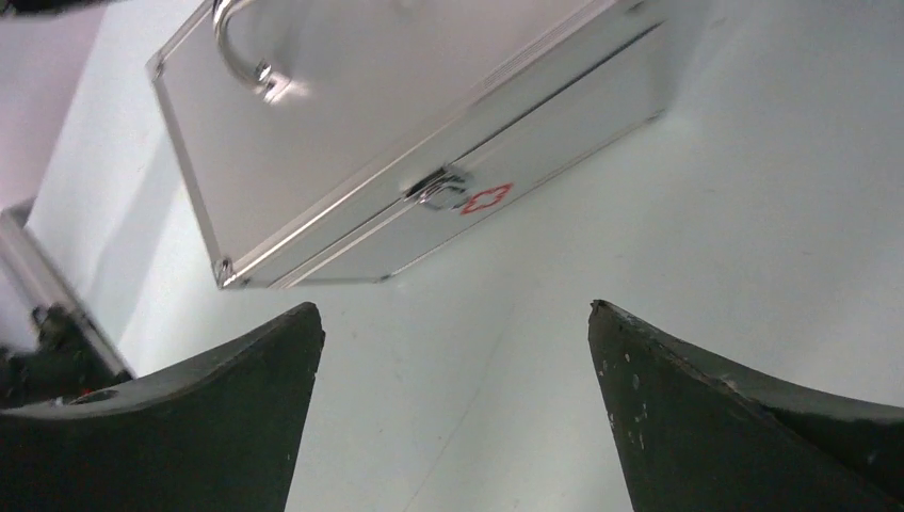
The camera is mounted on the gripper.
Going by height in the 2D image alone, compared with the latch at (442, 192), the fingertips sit lower.
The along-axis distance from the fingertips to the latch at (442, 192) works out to 9.8 cm.
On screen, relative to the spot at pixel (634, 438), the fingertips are higher.
